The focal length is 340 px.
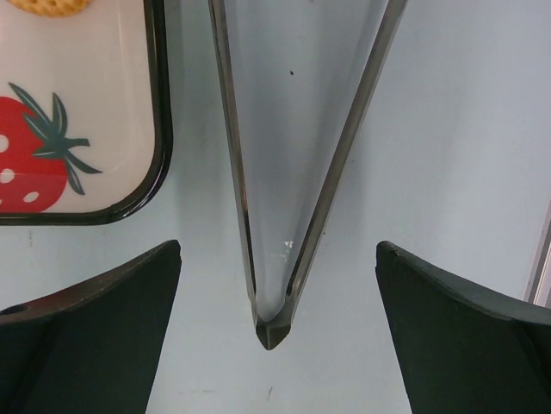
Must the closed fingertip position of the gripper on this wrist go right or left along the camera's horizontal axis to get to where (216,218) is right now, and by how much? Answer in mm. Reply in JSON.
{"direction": "left", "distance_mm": 33}

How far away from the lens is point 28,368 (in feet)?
0.199

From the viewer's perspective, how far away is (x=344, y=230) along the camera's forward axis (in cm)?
19.3

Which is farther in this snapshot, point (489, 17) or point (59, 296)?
point (489, 17)

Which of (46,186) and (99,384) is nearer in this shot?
(99,384)

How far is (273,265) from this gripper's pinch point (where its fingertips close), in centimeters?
5.0

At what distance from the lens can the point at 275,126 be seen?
172mm

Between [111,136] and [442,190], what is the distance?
178 mm

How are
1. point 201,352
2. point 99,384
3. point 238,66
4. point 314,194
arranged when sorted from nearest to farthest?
point 99,384 → point 238,66 → point 314,194 → point 201,352

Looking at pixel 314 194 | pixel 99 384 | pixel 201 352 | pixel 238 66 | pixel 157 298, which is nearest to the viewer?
pixel 99 384

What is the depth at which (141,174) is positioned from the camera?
0.166 meters

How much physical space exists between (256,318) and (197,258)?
0.175 ft

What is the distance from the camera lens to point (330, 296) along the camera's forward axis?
0.676 ft

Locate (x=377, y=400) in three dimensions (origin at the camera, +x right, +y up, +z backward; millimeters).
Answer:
(70, -135, -236)

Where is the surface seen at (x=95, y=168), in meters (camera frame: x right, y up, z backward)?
(-0.093, 0.020, -0.169)

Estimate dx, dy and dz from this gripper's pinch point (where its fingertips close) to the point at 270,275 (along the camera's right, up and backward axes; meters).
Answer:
(-0.004, -0.022, -0.049)

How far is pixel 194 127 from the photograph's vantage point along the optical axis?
6.66 inches

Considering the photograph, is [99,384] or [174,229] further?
[174,229]

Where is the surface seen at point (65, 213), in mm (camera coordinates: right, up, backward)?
(-105, -2, -163)

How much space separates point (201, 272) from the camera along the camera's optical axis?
19.5cm

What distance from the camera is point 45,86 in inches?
6.14

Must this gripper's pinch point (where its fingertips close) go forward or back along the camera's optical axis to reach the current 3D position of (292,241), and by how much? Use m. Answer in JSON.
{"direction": "forward", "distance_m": 0.043}

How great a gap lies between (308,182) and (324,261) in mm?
49

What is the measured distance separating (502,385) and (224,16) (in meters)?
0.167

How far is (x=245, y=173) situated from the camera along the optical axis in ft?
0.586

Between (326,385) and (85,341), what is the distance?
0.192 metres

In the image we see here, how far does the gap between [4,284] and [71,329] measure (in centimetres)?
16.2
